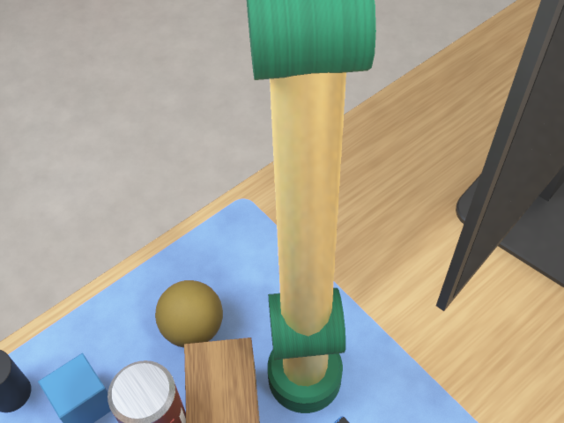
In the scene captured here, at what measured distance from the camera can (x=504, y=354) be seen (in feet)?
2.349

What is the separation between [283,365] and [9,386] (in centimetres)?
25.2

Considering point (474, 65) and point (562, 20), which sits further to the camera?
point (474, 65)

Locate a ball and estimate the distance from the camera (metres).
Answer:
(189, 313), 0.677 metres

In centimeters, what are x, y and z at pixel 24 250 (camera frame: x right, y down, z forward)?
(-59.0, 9.0, 164.0)

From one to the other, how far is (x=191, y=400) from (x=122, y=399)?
76mm

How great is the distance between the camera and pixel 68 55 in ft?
6.576

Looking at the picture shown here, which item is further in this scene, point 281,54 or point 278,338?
point 278,338

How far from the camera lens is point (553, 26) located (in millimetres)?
344

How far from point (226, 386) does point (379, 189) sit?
0.322 meters

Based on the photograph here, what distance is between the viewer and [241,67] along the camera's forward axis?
1.967 m

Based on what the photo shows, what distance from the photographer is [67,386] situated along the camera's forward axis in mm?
650

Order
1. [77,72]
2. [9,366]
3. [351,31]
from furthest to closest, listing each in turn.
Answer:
1. [77,72]
2. [9,366]
3. [351,31]

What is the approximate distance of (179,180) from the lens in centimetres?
174.8

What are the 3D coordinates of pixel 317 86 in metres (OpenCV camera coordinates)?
(0.018, -0.064, 0.370)

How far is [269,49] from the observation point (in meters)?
0.341

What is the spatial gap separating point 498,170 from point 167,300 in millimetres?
367

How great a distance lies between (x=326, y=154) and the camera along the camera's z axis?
1.357 ft
